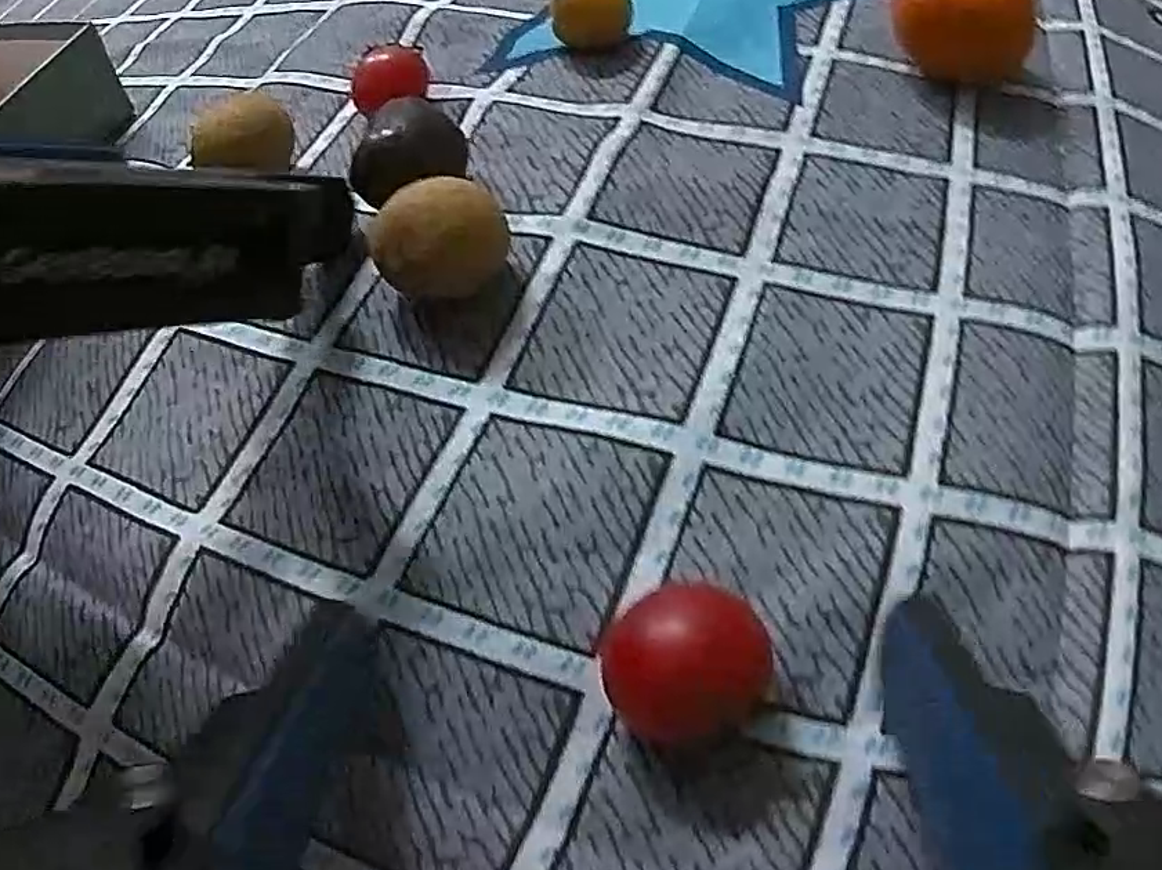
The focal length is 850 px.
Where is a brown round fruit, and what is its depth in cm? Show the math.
Location: (438, 240)
Opposite edges: (368, 237), (509, 237)
Apparent size = 509 - 368 = 141 px
True size ≈ 2.7 cm
Distance = focal length × true size / apparent size = 850 × 2.7 / 141 = 16.3 cm
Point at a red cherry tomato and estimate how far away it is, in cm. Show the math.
Location: (684, 663)
Opposite edges: (609, 701), (763, 623)
Apparent size = √((763 - 609)² + (701 - 623)²) = 173 px
True size ≈ 2.3 cm
Distance = focal length × true size / apparent size = 850 × 2.3 / 173 = 11.3 cm
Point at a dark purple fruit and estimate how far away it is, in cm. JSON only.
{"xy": [408, 140], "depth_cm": 17.2}
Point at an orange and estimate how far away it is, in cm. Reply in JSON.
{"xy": [960, 8], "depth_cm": 18.1}
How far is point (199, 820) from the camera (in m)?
0.069
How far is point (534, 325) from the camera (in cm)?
16.3
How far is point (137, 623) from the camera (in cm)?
13.1
